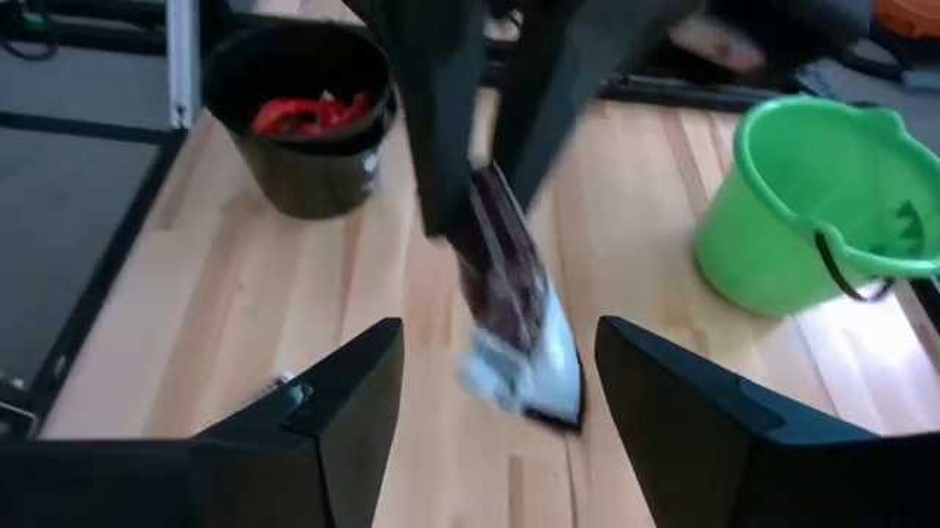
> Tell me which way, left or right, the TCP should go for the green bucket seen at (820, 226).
Right
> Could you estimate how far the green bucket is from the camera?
0.300 meters
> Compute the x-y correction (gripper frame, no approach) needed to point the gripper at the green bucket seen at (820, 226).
0.212 meters right, 0.029 meters down
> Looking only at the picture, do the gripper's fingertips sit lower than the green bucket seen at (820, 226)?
Yes
